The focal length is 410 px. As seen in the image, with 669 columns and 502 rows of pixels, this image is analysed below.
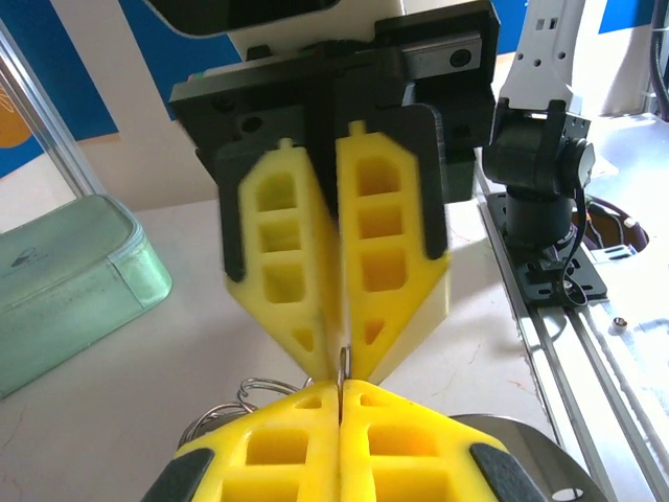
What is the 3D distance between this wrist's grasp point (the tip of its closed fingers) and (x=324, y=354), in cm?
1.2

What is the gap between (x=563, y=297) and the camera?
36.1 cm

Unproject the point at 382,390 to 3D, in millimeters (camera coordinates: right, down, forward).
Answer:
(10, 29, 85)

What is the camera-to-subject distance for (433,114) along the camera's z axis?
0.100 m

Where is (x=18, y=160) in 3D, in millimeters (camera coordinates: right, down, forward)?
(-554, -157, 711)

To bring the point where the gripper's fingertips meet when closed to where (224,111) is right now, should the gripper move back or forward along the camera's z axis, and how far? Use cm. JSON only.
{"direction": "forward", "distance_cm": 2.7}

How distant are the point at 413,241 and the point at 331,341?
32 mm

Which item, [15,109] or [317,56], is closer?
[317,56]

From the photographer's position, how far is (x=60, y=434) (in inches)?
14.73

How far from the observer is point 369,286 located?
0.343ft

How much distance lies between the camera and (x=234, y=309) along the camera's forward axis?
0.467 m

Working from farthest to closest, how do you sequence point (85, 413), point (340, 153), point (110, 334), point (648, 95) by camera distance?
point (648, 95) → point (110, 334) → point (85, 413) → point (340, 153)

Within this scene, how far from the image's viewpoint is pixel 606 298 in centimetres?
36.1

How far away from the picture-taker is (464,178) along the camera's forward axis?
0.147m

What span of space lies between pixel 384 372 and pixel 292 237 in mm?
41

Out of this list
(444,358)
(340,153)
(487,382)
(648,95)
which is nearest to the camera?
(340,153)

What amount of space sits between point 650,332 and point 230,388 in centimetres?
35.7

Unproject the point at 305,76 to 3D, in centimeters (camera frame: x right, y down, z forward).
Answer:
(-0.8, -4.7, 11.2)

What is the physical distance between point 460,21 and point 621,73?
2.221ft

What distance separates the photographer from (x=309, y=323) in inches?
3.89

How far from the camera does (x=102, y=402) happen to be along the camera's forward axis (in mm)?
396

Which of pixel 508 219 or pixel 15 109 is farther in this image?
pixel 15 109

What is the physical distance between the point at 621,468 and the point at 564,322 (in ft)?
0.405

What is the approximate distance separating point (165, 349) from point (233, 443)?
16.24 inches

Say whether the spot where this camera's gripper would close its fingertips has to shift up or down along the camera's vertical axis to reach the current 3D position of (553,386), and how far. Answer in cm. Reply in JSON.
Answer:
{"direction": "down", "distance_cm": 6.8}

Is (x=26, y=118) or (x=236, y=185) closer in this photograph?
(x=236, y=185)

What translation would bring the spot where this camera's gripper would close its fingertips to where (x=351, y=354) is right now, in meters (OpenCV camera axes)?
(0.002, -0.010, 0.004)
